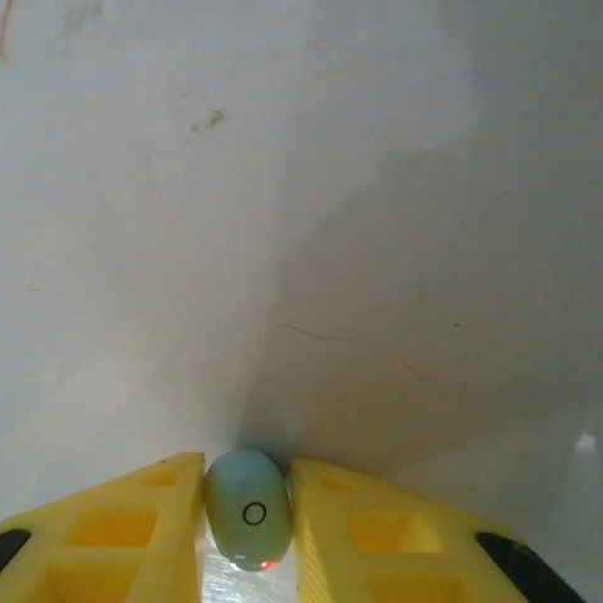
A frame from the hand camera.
[request] Figure out the length of the pale teal earbud at x=248, y=503. [centimeters] Roughly is fine. Return JSON.
[reply] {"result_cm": 2}
[request] For this image, determine the depth of the pale teal earbud at x=248, y=503. [centimeters] Roughly is fine. Return JSON.
[reply] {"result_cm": 8}
[request] Quick one: is the pale teal earbud at x=248, y=503 under 3 centimeters wide? Return JSON.
[reply] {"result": true}
